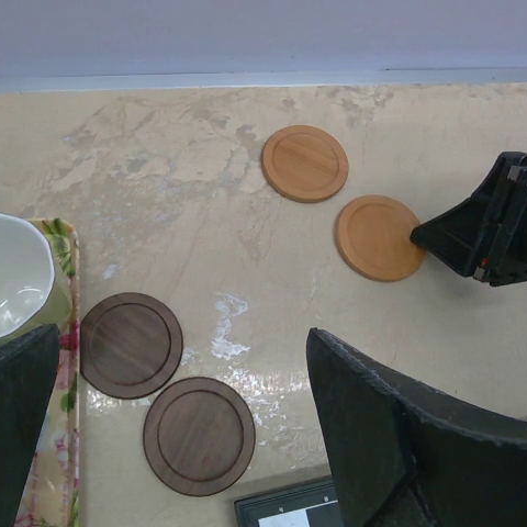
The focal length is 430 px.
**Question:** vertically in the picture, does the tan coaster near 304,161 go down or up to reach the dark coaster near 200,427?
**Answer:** Down.

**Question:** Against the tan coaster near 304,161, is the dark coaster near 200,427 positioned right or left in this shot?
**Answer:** Left.

